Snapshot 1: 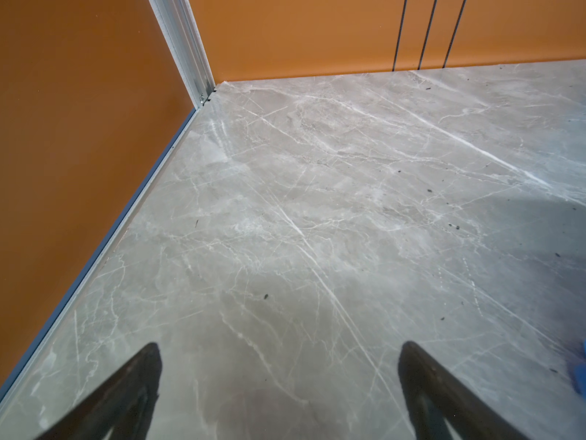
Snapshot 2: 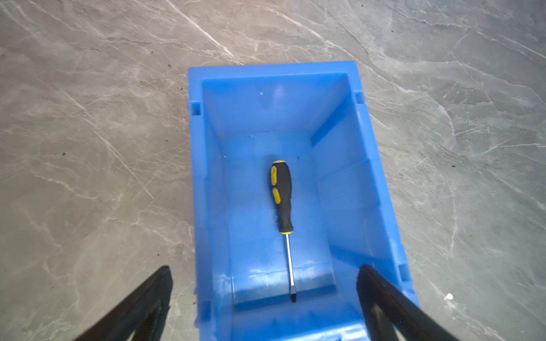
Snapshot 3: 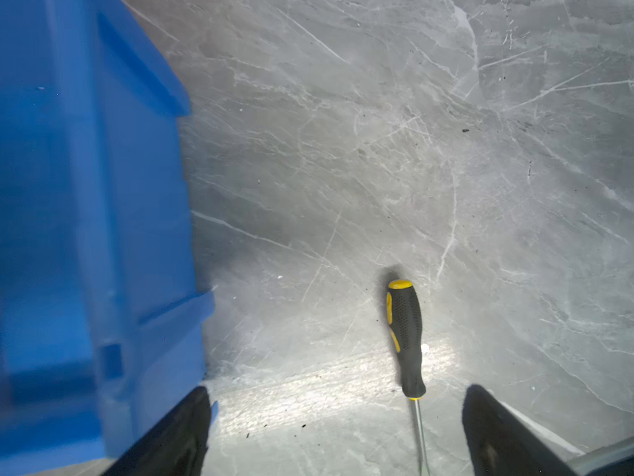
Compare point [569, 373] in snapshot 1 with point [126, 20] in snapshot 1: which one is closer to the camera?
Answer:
Point [569, 373] in snapshot 1
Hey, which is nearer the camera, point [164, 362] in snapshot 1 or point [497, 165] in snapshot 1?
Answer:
Point [164, 362] in snapshot 1
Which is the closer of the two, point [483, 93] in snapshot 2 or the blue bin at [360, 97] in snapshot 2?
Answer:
The blue bin at [360, 97] in snapshot 2
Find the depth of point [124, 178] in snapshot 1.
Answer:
0.333m
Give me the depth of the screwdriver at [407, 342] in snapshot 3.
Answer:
0.203m
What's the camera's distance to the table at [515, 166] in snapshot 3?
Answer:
0.232m
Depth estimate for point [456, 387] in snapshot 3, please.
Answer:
0.227m
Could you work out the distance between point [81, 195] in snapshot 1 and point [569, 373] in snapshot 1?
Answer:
0.440m
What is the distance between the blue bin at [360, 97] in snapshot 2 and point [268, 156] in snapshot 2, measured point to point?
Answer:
0.129m
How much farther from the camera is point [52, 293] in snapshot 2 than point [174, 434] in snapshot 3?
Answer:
0.131m
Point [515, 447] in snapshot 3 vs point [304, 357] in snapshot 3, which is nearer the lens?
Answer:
Point [515, 447] in snapshot 3
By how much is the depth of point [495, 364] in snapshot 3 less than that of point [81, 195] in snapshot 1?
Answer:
0.052m
